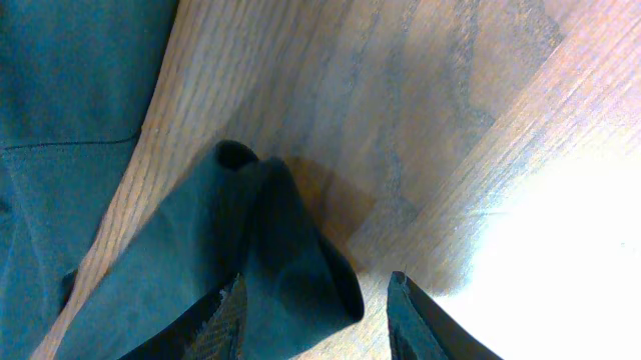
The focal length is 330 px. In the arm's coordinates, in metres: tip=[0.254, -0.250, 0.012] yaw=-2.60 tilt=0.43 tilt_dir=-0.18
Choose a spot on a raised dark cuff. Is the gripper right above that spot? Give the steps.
Raised dark cuff: pixel (285, 250)
Spot straight below the gripper: (331, 276)
Gap right in the image ≈ -0.016 m
Gap up in the image ≈ 0.008 m
Image right, in the arm's axes = (cos(yaw), sin(yaw)) = (cos(-2.60), sin(-2.60)) = (-0.857, -0.516)
Image up, in the arm's axes = (-sin(yaw), cos(yaw)) = (0.516, -0.857)
Move = gap right × image right + gap up × image up = -0.016 × (-0.857, -0.516) + 0.008 × (0.516, -0.857) = (0.018, 0.001) m
Target = tip + move = (0.254, -0.250) + (0.018, 0.001) = (0.272, -0.249) m
Distance to move = √(0.018² + 0.001²) = 0.018 m
Lined up (within 0.02 m)? 0.018 < 0.02, so yes
